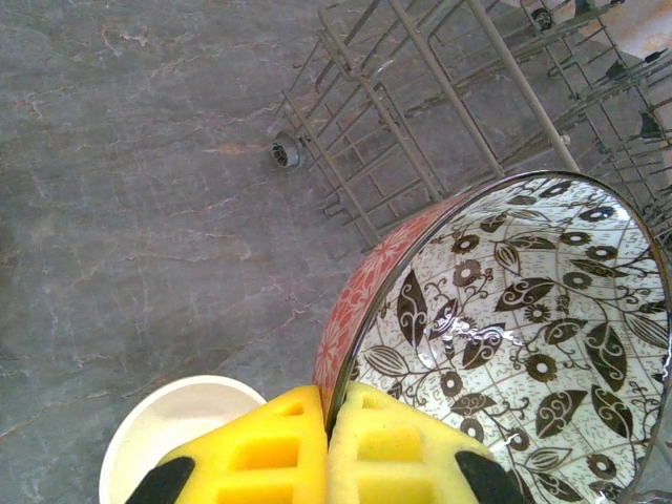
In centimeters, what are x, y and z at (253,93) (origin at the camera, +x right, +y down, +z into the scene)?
(-7.6, -15.7, 40.7)

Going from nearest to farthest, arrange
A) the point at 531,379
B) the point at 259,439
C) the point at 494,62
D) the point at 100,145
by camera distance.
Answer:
the point at 259,439 < the point at 531,379 < the point at 100,145 < the point at 494,62

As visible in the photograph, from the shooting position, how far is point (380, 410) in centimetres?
7.7

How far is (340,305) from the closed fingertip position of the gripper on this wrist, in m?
0.02

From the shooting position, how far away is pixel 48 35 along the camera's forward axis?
1.120 ft

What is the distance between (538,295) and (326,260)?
0.878 ft

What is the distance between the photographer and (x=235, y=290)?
36.0cm

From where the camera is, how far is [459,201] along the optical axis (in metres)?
0.09

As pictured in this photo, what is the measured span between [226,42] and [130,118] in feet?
0.42

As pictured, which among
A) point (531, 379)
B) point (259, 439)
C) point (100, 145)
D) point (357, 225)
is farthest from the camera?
point (357, 225)

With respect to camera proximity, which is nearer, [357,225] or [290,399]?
[290,399]

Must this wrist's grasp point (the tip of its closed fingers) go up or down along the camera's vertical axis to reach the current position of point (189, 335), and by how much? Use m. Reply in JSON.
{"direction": "down", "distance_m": 0.033}

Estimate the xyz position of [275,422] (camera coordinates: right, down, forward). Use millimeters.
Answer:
(-10, 30, 73)

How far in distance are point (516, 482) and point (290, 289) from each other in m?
0.27

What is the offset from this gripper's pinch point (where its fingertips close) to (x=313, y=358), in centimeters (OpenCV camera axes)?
(-1.7, 6.1, 28.2)

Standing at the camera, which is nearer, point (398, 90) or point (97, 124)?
point (97, 124)

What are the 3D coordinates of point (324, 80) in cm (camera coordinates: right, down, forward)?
(-0.6, -18.7, 44.6)

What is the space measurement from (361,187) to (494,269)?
30.3cm

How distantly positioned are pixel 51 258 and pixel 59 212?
37mm

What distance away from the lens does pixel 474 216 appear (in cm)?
12.0

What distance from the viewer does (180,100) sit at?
1.231 feet

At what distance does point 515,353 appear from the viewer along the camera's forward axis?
150 millimetres

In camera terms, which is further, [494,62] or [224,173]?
[494,62]

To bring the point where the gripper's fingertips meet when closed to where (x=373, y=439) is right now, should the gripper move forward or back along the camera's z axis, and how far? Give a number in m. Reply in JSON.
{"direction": "back", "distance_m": 0.023}

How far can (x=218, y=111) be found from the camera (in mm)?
388

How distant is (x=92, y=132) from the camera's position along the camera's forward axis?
0.34 metres

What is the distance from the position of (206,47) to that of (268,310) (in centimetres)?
25.9
